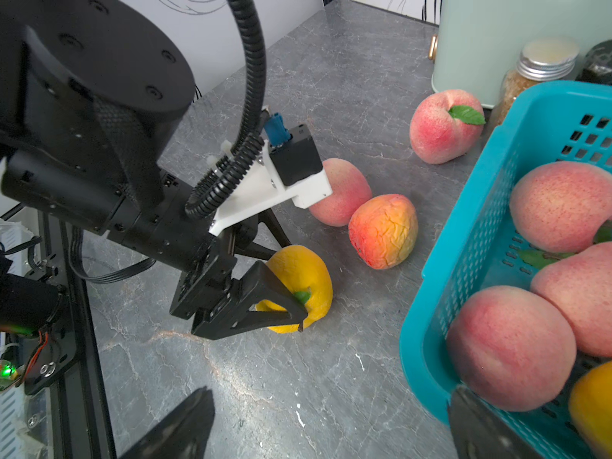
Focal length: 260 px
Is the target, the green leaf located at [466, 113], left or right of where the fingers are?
right
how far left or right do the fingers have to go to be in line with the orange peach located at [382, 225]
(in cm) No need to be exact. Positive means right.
5
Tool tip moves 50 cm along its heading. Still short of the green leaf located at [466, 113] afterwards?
No
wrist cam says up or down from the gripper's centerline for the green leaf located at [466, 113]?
up
